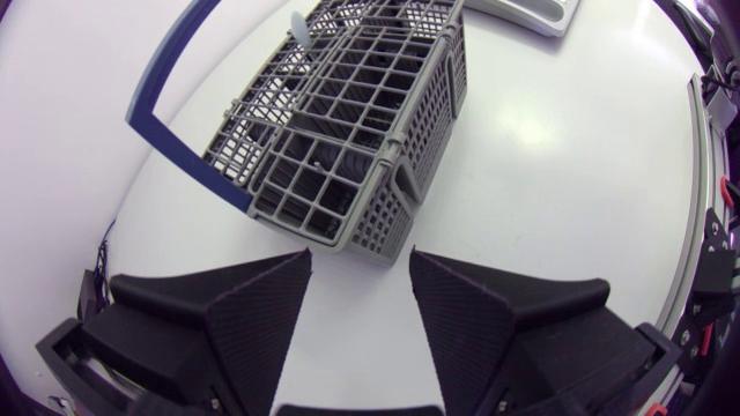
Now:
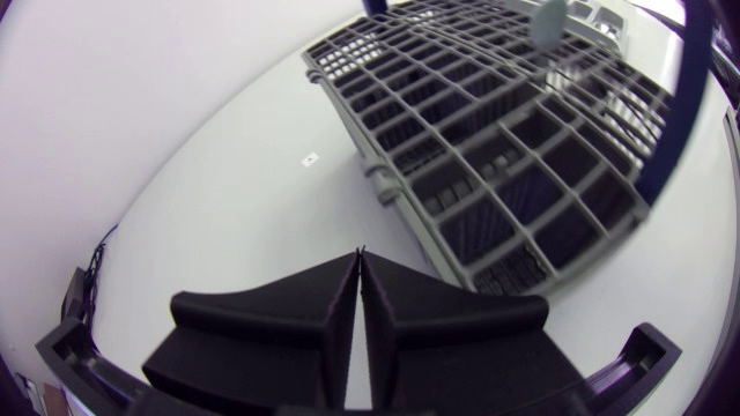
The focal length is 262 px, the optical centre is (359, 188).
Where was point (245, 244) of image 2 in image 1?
[231, 215]
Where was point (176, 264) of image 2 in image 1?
[177, 242]
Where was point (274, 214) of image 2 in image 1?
hidden
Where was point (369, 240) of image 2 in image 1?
hidden
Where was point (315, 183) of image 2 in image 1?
hidden
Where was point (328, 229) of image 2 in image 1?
hidden
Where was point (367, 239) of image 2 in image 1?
hidden
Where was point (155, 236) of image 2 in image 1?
[153, 222]
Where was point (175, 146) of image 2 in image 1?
hidden
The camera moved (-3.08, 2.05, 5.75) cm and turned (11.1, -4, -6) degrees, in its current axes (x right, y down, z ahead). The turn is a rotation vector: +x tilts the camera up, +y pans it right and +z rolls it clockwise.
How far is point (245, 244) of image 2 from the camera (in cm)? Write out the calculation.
In image 1: (231, 215)
Lens distortion: too large to triangulate
Depth ~ 25.5 cm
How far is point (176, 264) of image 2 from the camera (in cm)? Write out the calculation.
In image 1: (177, 242)
Lens distortion: too large to triangulate
Depth ~ 28.1 cm
